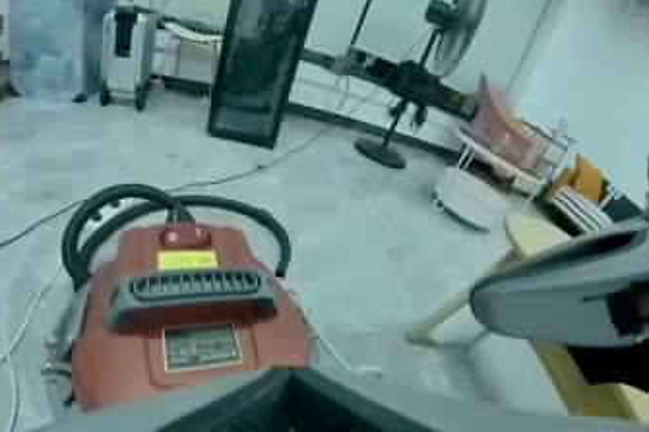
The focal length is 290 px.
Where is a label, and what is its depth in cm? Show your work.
Location: (208, 345)
Opposite edges: (165, 350), (237, 344)
Size in the image = sqrt((237 - 165)^2 + (350 - 344)^2) = 72 px
Physical size: about 5.9 cm
Depth = focal length * physical size / size in the image = 290 * 5.9 / 72 = 23.8 cm
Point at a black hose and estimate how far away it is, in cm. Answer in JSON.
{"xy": [130, 216], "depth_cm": 88.4}
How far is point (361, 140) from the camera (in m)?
2.195
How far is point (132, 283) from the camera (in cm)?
20.9
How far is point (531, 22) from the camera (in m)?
2.086
